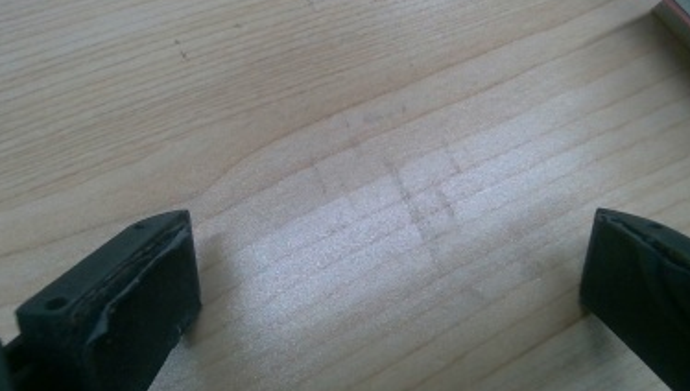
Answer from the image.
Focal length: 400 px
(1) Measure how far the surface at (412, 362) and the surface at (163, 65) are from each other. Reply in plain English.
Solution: Somewhere around 4.2 in.
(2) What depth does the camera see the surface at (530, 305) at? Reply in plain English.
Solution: The camera is 3.8 in from the surface at (530, 305).
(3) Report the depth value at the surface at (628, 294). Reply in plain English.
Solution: About 3.0 in from the camera.
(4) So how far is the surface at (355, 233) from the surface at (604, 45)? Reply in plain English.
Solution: It comes to 3.8 in.
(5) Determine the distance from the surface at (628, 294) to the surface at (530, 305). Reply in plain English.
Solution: 0.9 in or so.
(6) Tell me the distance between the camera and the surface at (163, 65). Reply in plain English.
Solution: Looks like 4.7 in.
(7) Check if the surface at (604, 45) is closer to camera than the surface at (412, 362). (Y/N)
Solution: N
